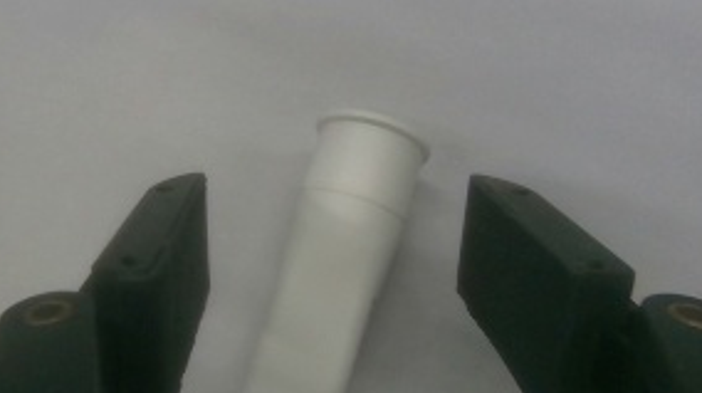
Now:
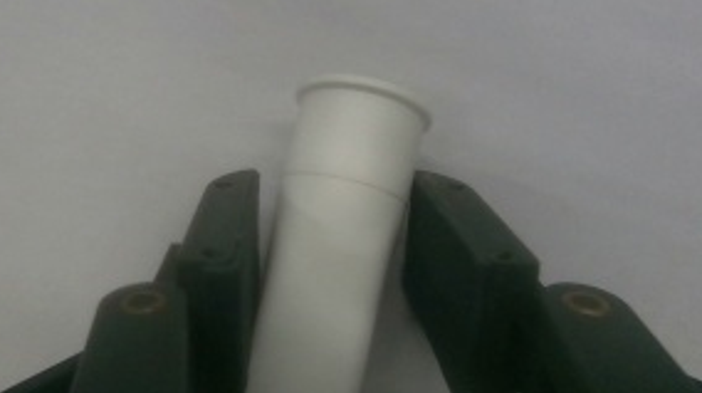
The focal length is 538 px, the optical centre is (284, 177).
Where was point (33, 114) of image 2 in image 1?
[96, 142]
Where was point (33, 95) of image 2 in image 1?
[97, 126]
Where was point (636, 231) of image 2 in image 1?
[626, 254]
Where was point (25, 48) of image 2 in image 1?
[92, 87]
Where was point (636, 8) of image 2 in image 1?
[628, 55]
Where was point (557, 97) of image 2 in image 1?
[553, 133]
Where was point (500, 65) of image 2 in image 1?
[502, 105]
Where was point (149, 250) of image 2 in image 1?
hidden
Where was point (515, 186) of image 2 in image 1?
hidden
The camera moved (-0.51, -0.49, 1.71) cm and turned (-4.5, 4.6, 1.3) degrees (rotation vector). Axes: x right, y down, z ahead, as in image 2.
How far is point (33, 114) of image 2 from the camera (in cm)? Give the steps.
Same point in image 1: (96, 142)
Lens distortion: small
With the camera's turn undone = (96, 142) rotated by (4.5, -4.6, -1.3) degrees = (43, 102)
Parallax in y = 102 − 114 = -12 px
Pixels from centre = 102 − 177 = -75 px
Depth = (focal length × move down − pixels from centre × move ahead) / parallax = (538 × (-0.49) − (-75) × 1.71) / (-12) = (-263.62 − (-128.25)) / (-12) = -135.37 / (-12) = 11.3 cm
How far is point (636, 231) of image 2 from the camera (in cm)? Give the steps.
Same point in image 1: (626, 254)
Lens distortion: small
With the camera's turn undone = (626, 254) rotated by (4.5, -4.6, -1.3) degrees = (567, 202)
Parallax in x = 567 − 636 = -69 px
Pixels from centre = 567 − 284 = 283 px
Depth = (focal length × move right − pixels from centre × move ahead) / parallax = (538 × (-0.51) − 283 × 1.71) / (-69) = (-274.38 − 483.93) / (-69) = -758.31 / (-69) = 11.0 cm
